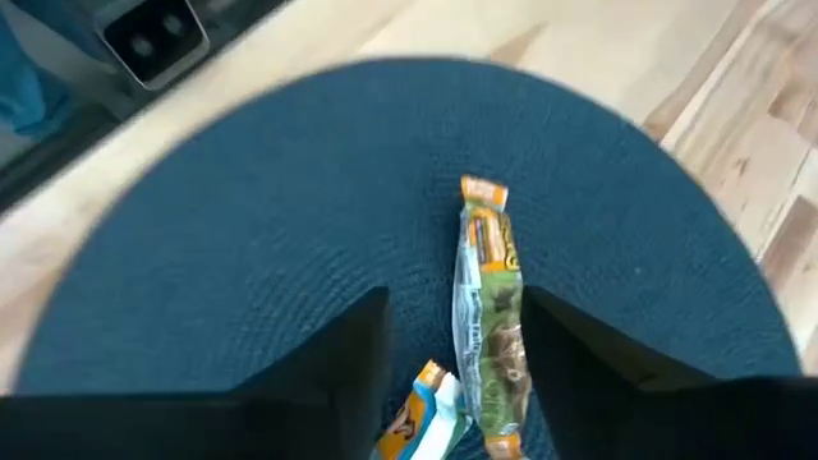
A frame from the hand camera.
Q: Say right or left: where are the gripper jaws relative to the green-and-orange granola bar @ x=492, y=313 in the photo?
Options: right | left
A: left
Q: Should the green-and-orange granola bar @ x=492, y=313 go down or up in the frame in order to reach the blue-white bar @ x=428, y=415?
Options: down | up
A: down
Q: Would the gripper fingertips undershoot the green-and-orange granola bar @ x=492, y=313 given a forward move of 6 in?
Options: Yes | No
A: No
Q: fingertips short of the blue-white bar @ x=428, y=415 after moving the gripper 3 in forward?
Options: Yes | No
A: No
